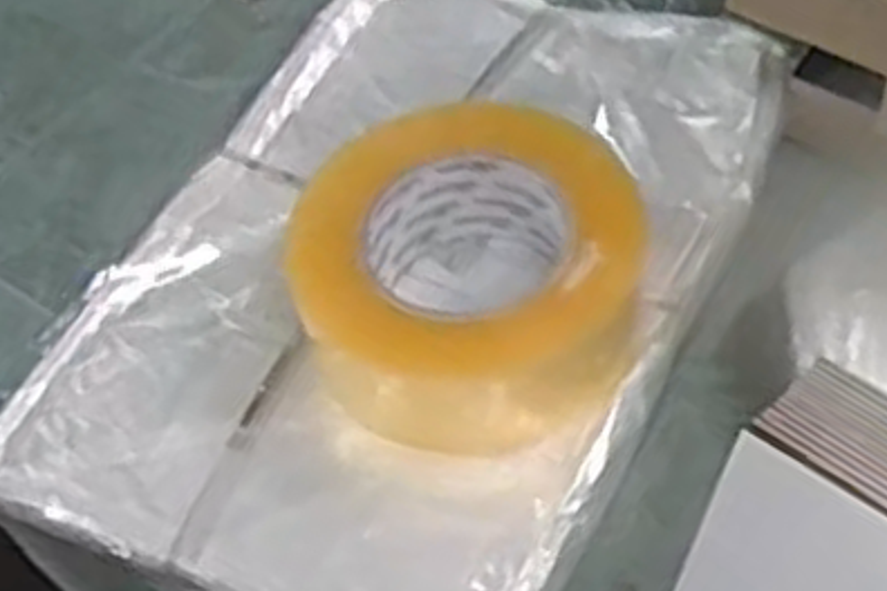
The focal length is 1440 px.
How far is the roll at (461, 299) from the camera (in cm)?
53.7
